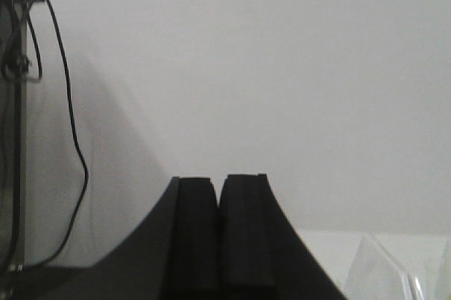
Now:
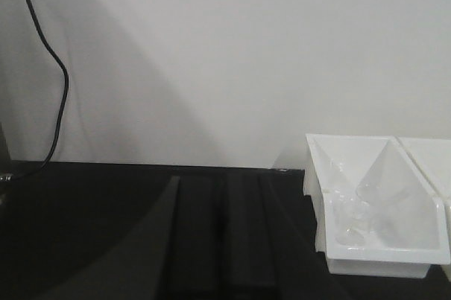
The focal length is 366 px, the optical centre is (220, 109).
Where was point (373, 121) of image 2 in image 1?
[351, 223]
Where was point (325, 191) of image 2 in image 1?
hidden
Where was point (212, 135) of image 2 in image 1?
hidden
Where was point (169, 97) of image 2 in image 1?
hidden
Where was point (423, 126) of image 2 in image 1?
[394, 228]
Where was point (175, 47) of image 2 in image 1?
[180, 153]
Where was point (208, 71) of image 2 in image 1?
[207, 175]
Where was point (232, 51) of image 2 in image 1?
[227, 157]
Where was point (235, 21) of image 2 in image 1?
[230, 133]
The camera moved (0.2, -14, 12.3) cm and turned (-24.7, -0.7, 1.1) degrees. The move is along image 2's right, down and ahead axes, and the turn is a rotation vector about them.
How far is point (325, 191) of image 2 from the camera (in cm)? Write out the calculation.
Same point in image 1: hidden, so can't triangulate
Estimated depth ≈ 51.2 cm
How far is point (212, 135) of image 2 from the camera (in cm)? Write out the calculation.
Same point in image 1: hidden, so can't triangulate
Estimated depth ≈ 75.1 cm
